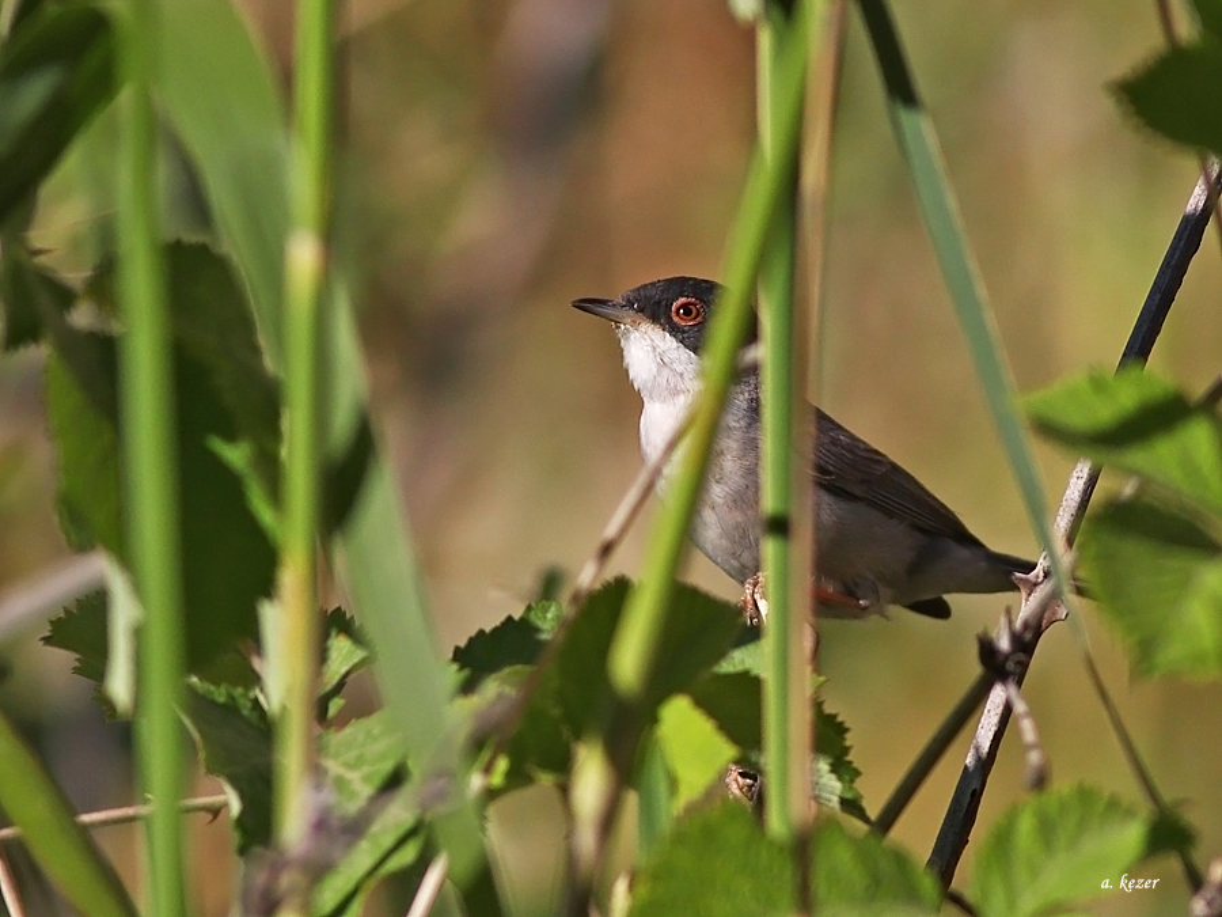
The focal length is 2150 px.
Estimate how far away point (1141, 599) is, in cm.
23.4
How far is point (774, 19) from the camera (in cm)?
25.1
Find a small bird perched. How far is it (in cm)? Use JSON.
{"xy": [850, 477], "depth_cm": 52.8}
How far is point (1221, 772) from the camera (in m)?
0.57
